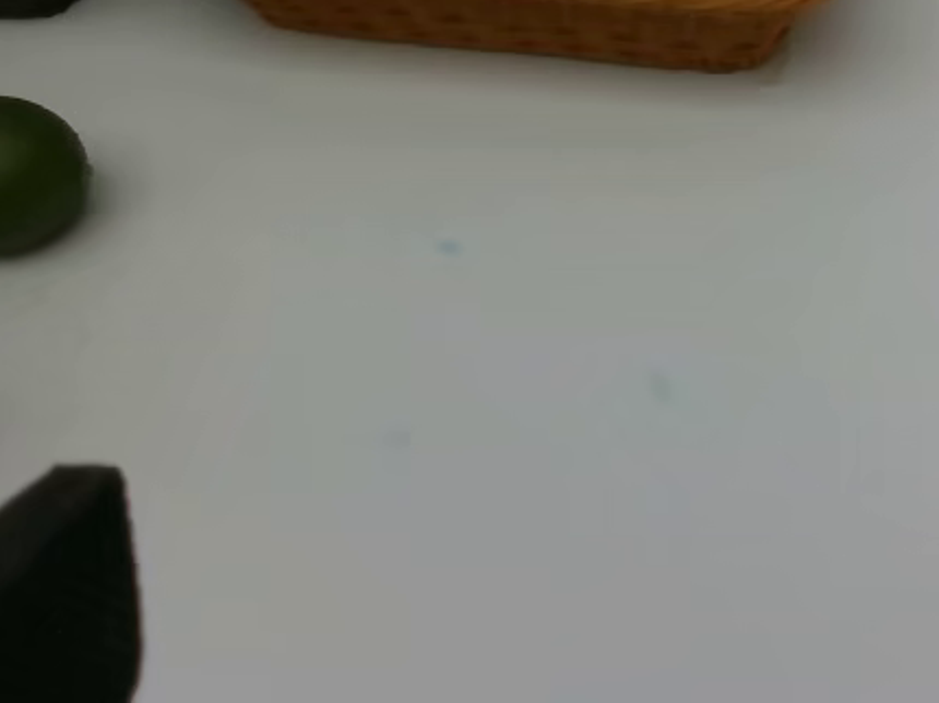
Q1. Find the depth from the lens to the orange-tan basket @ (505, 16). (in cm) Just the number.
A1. 54.6

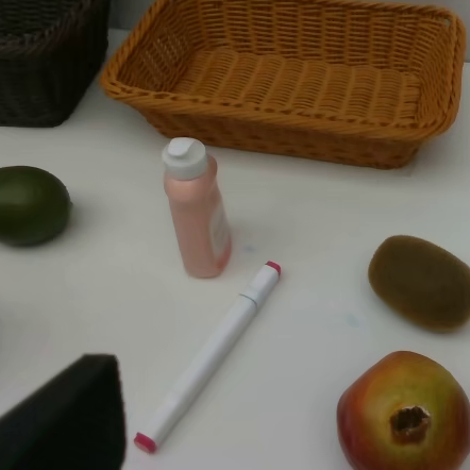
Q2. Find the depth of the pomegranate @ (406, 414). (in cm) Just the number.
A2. 32.7

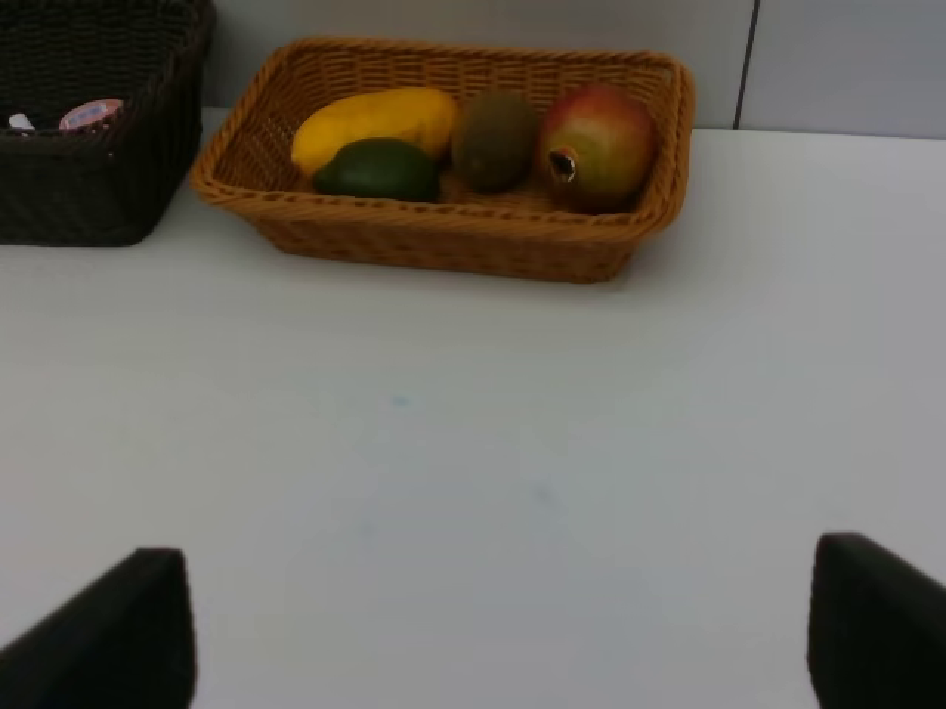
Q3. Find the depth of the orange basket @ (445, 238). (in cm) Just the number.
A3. 53.9

